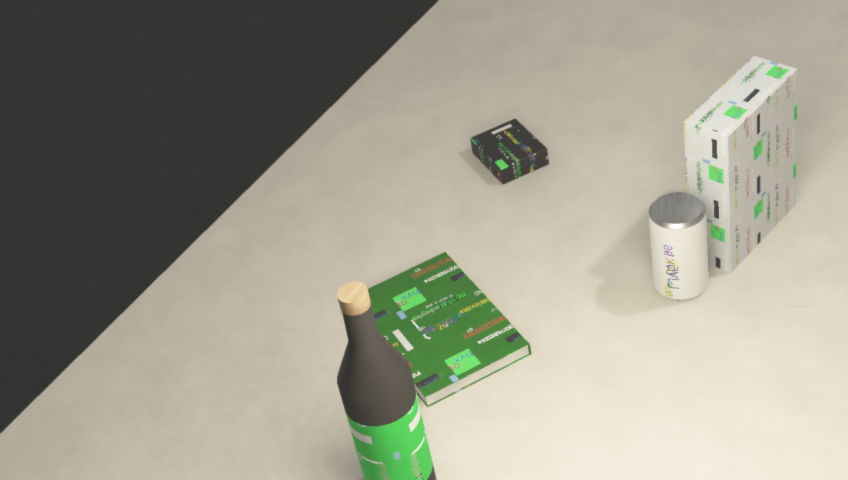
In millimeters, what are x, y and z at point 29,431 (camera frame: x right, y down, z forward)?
(-479, 232, 1715)

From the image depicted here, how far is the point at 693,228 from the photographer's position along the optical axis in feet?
5.360

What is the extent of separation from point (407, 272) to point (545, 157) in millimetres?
281

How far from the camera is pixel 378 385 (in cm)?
140.0

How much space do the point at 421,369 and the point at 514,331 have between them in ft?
0.399

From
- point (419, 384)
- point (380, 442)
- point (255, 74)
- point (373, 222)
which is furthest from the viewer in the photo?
point (255, 74)

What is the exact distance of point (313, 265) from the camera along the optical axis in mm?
1866

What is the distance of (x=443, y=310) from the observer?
1735 mm

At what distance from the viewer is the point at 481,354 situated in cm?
166.7

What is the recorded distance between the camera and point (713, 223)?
169.8 centimetres

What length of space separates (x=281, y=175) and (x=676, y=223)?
63.9 cm

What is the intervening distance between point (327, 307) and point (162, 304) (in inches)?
8.94

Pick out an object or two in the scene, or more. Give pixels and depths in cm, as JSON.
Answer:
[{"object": "can", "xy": [679, 245], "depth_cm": 164.6}, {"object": "box", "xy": [744, 158], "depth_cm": 164.7}]

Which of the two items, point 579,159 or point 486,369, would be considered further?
point 579,159

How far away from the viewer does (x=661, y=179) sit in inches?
74.30

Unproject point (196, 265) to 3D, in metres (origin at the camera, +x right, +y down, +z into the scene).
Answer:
(-0.307, 0.034, 1.904)

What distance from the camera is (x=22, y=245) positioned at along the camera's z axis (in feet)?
11.088

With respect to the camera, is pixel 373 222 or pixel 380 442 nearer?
pixel 380 442
